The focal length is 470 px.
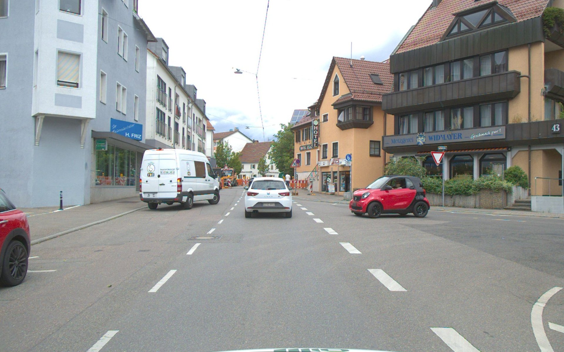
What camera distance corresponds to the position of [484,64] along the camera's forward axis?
28905mm

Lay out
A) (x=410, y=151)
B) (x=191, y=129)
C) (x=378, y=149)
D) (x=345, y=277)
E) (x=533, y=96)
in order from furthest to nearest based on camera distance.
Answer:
(x=191, y=129), (x=378, y=149), (x=410, y=151), (x=533, y=96), (x=345, y=277)

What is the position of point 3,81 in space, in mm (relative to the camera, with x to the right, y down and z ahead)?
(-13122, -4029, 21996)

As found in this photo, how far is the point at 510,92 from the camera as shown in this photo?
87.7 ft

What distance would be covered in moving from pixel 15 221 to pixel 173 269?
2.41 m

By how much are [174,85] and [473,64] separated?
31.5m

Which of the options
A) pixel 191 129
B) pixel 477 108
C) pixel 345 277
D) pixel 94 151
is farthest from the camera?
pixel 191 129

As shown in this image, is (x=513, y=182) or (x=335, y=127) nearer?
(x=513, y=182)

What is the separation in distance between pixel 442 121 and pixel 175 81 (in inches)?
1172

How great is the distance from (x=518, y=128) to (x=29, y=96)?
2473 cm

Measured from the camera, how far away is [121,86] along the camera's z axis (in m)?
27.6

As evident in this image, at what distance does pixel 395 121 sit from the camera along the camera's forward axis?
3344cm

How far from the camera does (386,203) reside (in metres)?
17.6

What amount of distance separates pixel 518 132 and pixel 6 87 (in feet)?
85.1

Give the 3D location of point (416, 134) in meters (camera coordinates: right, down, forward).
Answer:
(8.55, -2.41, 31.36)

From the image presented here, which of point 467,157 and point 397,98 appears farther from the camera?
point 467,157

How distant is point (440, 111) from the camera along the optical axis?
3112 cm

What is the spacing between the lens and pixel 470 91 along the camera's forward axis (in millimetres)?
28520

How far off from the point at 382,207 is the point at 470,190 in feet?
31.1

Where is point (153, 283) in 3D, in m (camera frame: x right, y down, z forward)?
(-1.90, 1.50, 6.78)

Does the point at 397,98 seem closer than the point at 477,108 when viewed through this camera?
No

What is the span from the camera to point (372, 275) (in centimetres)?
741

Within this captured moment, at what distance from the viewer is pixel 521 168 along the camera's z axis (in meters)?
26.7
